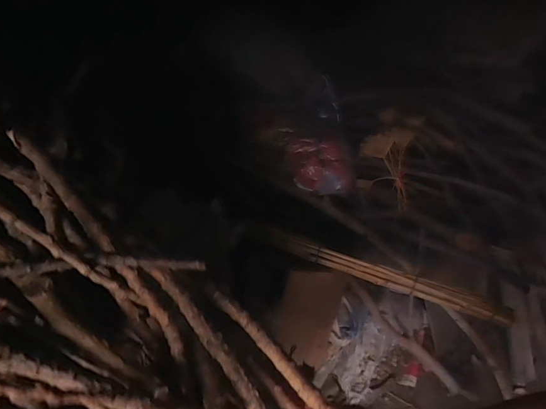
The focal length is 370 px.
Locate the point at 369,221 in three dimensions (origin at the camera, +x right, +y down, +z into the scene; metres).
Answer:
(0.293, 0.052, 1.083)

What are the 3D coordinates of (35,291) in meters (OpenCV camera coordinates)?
(-0.189, 0.070, 0.313)

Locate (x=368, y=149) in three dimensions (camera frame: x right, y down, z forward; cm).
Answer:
(27.3, -15.6, 101.9)

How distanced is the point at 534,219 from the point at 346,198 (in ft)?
1.969

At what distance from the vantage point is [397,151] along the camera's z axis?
3.398ft

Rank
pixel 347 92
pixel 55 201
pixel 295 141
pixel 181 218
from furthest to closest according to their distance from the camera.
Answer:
pixel 347 92 → pixel 295 141 → pixel 181 218 → pixel 55 201

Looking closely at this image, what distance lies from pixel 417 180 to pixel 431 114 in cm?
19.2

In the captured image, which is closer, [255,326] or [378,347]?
[255,326]

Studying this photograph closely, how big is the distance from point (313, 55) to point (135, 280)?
1.169m

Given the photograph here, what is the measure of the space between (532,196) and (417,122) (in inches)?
23.32

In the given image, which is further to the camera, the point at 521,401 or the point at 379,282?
the point at 379,282

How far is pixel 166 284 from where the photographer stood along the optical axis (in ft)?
1.194

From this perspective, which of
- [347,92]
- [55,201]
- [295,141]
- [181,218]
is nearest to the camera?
[55,201]

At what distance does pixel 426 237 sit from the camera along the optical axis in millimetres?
1017

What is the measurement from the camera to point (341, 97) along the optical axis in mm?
1202

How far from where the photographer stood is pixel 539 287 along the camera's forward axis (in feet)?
3.024

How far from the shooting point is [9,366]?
0.896 ft

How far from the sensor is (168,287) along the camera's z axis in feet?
1.196

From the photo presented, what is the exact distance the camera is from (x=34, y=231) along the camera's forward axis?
291 millimetres

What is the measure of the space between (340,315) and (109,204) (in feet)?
2.192

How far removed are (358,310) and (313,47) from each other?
0.891m

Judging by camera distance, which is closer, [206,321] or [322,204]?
[206,321]

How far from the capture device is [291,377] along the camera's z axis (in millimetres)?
351
